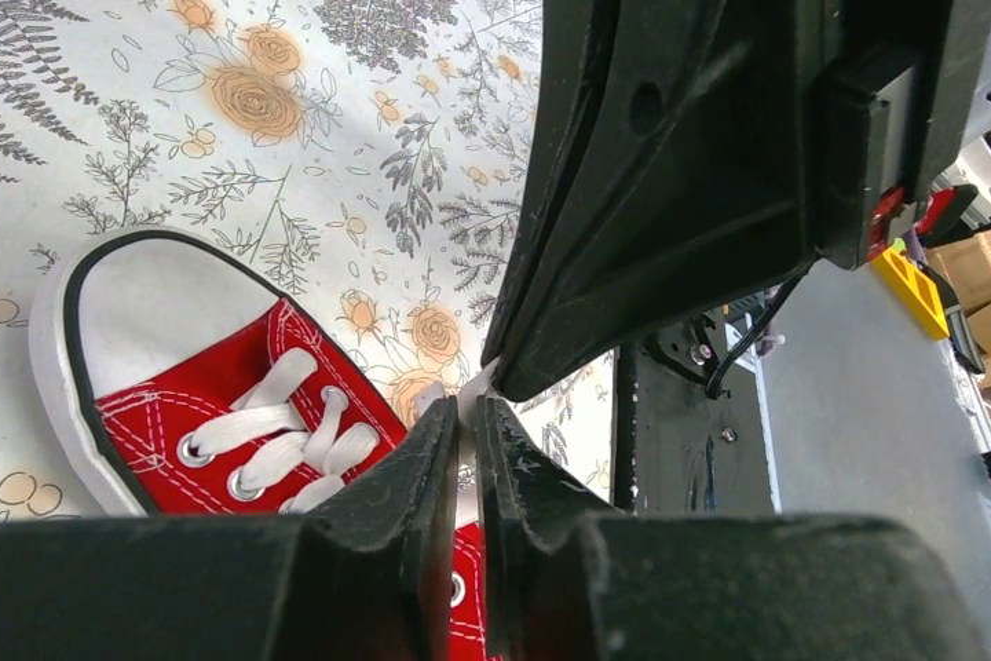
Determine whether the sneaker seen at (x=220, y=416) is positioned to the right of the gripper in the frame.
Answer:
no
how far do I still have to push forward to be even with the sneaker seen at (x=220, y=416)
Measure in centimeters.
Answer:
Something like 0.8 cm.
